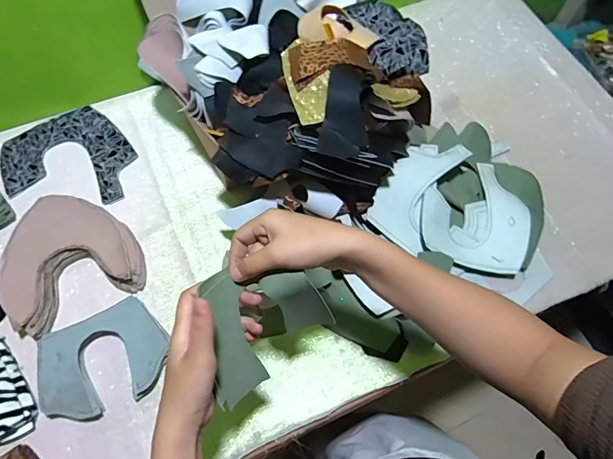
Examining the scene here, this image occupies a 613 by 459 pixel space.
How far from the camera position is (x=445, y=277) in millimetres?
358

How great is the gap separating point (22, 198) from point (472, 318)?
0.638m

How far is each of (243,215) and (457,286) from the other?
1.018ft

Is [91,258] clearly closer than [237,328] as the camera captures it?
No

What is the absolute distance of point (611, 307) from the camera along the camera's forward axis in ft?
3.459

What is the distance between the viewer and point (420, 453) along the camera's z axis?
46.5cm

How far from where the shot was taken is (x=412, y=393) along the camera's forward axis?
116.0cm

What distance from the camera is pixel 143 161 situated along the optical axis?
25.87 inches

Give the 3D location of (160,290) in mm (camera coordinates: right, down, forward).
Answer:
(-204, 86, 579)

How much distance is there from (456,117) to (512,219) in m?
0.214

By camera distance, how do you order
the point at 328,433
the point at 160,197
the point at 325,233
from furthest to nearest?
the point at 328,433 → the point at 160,197 → the point at 325,233

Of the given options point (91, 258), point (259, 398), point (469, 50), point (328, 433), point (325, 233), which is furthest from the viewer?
point (328, 433)

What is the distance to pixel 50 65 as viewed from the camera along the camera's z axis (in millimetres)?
624

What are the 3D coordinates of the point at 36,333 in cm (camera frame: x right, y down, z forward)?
(-34.6, 13.3, 52.9)

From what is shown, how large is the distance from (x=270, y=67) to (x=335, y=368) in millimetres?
414

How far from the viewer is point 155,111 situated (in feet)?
2.264

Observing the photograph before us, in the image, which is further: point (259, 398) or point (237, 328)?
point (259, 398)

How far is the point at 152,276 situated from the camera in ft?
1.919

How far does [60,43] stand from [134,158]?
0.188 meters

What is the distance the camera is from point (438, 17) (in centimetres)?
79.0

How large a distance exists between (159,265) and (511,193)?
0.530m

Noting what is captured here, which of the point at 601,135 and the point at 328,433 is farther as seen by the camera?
the point at 328,433

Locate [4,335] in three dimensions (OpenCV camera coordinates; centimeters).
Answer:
(-39.5, 13.8, 54.1)
